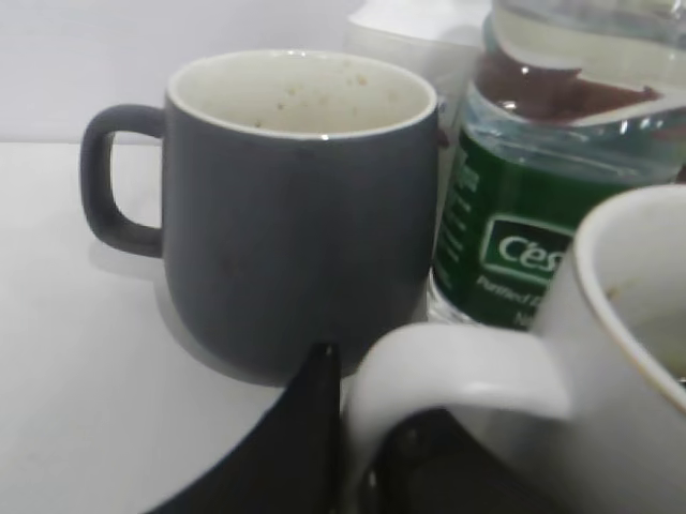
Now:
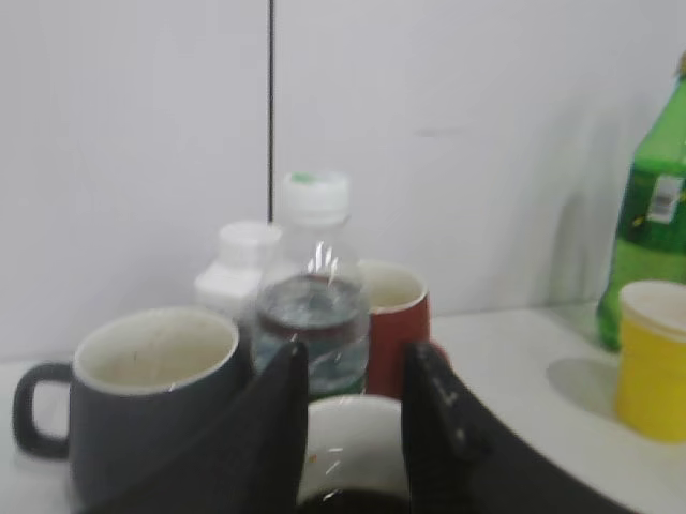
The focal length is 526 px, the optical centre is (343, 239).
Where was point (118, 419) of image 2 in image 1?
[242, 184]
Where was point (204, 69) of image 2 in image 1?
out of view
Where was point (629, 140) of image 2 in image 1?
out of view
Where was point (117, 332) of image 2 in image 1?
[231, 72]
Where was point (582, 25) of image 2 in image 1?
out of view
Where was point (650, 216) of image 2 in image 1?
out of view
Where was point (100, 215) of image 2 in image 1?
out of view
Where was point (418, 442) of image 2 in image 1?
on the gripper
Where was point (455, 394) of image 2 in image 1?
on the gripper
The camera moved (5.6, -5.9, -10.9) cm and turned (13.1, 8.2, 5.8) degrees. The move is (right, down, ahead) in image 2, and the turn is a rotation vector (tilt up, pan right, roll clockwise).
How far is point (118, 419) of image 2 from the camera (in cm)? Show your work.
Same point in image 1: (242, 184)
Lens distortion: small
Corrected for the turn = (242, 184) rotated by (-13.1, -8.2, -5.8) degrees = (161, 320)
Parallax in y = 320 - 419 = -99 px
Pixels from centre = 320 - 239 = 81 px
Depth = (focal length * move down - pixels from centre * move ahead) / parallax = (526 * (-5.9) - 81 * (-10.9)) / (-99) = (-3103.4 - (-882.9)) / (-99) = -2220.5 / (-99) = 22.4 cm
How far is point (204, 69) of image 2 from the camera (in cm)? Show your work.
Same point in image 1: out of view, so can't triangulate
Depth by eye ~ 36.0 cm
